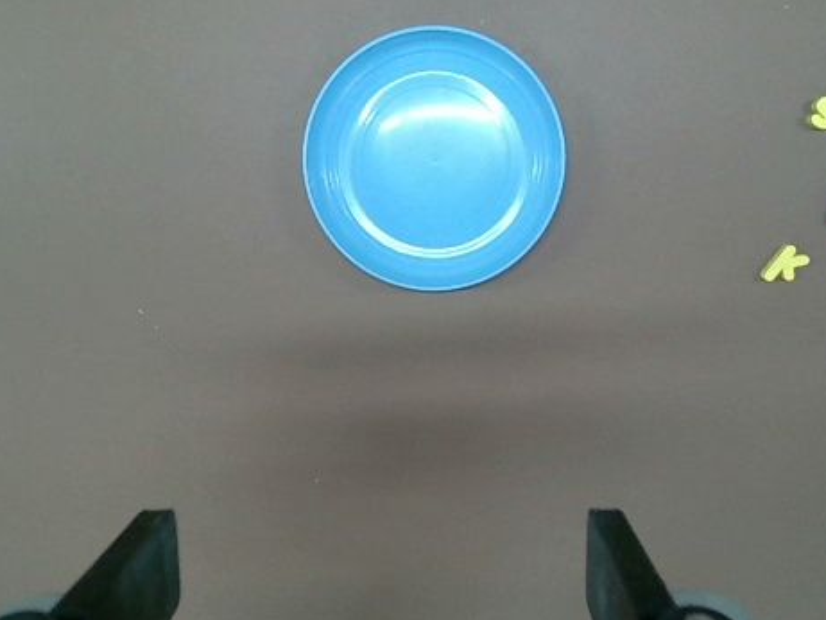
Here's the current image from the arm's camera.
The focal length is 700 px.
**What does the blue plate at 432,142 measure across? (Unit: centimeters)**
19.7

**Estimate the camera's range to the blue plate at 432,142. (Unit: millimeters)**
536

